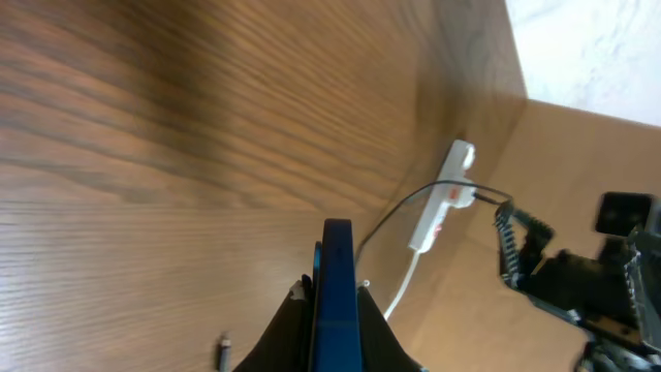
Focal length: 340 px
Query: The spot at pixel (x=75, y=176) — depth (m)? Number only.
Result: 0.161
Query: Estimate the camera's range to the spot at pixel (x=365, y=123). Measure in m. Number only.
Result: 0.340
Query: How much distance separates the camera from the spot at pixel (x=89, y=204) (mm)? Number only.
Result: 171
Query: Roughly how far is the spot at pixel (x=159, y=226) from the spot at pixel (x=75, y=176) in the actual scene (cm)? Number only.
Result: 5.7
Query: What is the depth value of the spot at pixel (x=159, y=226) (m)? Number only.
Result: 0.207
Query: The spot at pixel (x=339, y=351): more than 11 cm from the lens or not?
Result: No.
